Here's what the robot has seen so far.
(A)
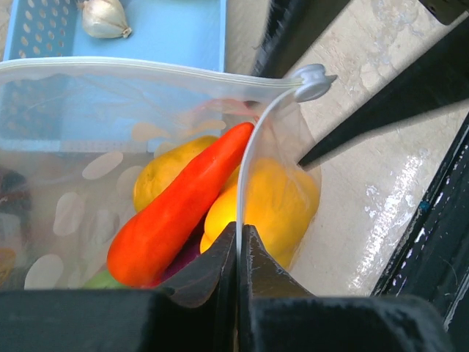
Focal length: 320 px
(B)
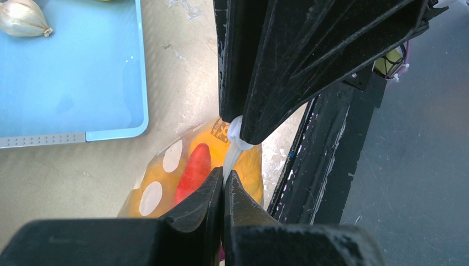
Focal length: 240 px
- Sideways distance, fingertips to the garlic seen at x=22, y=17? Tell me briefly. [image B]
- Around 0.263 m left.
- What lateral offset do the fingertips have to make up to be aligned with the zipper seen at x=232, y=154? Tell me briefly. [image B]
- My estimate is 0.004 m right.
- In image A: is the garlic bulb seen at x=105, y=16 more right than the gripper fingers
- no
